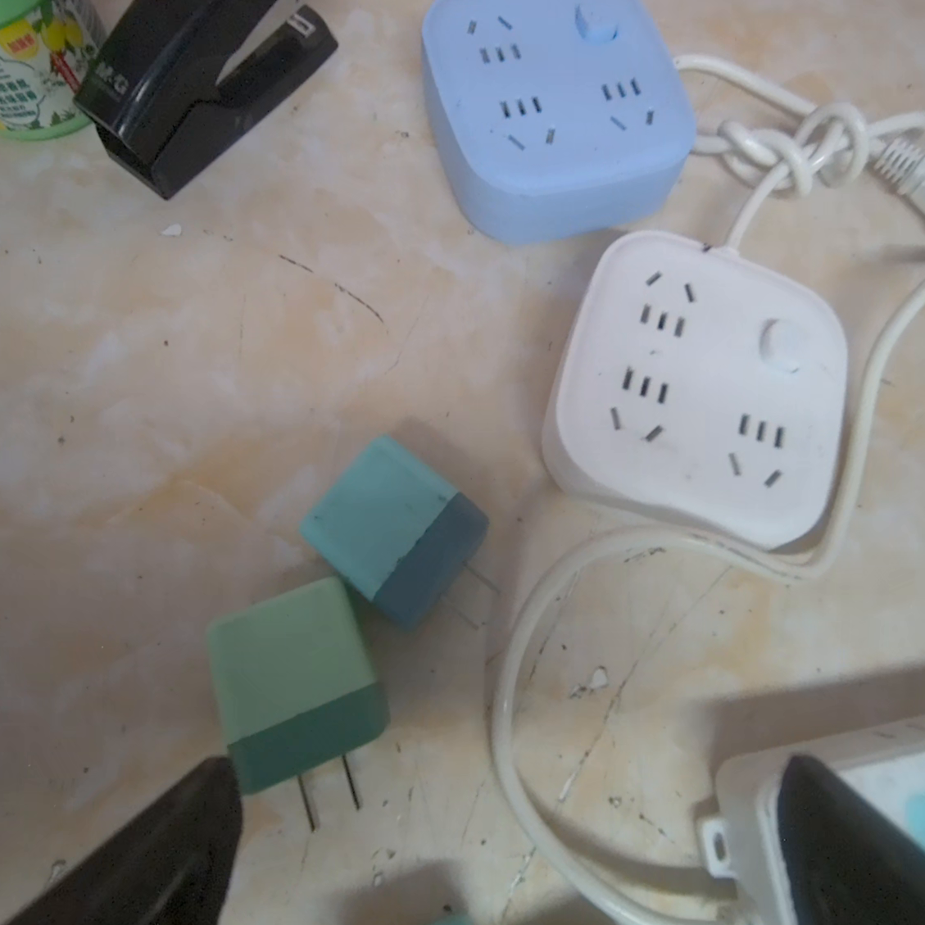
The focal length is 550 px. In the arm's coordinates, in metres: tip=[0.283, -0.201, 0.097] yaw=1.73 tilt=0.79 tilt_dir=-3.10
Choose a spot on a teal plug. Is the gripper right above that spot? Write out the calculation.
Teal plug: pixel (394, 529)
Going straight down, the gripper lands at: (469, 738)
Offset right in the picture ≈ -0.025 m
Offset up in the picture ≈ 0.057 m
Picture right, in the arm's axes = (cos(yaw), sin(yaw)) = (cos(1.73), sin(1.73)) = (-0.159, 0.987)
Picture up, in the arm's axes = (-sin(yaw), cos(yaw)) = (-0.987, -0.159)
Move = offset right × picture right + offset up × picture up = -0.025 × (-0.159, 0.987) + 0.057 × (-0.987, -0.159) = (-0.052, -0.034) m
Target = tip + move = (0.283, -0.201) + (-0.052, -0.034) = (0.231, -0.235) m
Distance to move = √((-0.052)² + (-0.034)²) = 0.062 m
Lined up (within 0.02 m)? 0.062 ≥ 0.02, so no
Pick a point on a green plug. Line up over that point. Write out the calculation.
Green plug: pixel (292, 681)
Going straight down, the gripper lands at: (469, 738)
Offset right in the picture ≈ -0.051 m
Offset up in the picture ≈ 0.016 m
Picture right, in the arm's axes = (cos(yaw), sin(yaw)) = (cos(1.73), sin(1.73)) = (-0.159, 0.987)
Picture up, in the arm's axes = (-sin(yaw), cos(yaw)) = (-0.987, -0.159)
Move = offset right × picture right + offset up × picture up = -0.051 × (-0.159, 0.987) + 0.016 × (-0.987, -0.159) = (-0.008, -0.053) m
Target = tip + move = (0.283, -0.201) + (-0.008, -0.053) = (0.275, -0.254) m
Distance to move = √((-0.008)² + (-0.053)²) = 0.054 m
Lined up to begin with (within 0.02 m)? 0.054 ≥ 0.02, so no
